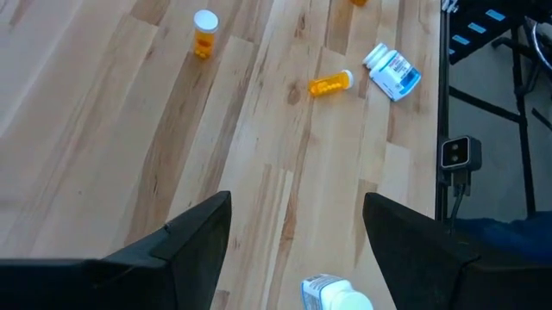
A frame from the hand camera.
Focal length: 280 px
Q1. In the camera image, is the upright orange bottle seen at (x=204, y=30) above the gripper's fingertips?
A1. Yes.

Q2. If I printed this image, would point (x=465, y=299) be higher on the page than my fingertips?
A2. No.

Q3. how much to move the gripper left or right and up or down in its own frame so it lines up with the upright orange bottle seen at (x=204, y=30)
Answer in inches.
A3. It's 3.7 in left and 3.3 in up in the gripper's frame.

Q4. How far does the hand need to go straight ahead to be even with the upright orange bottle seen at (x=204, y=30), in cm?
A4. 24.8 cm from the fingertips.

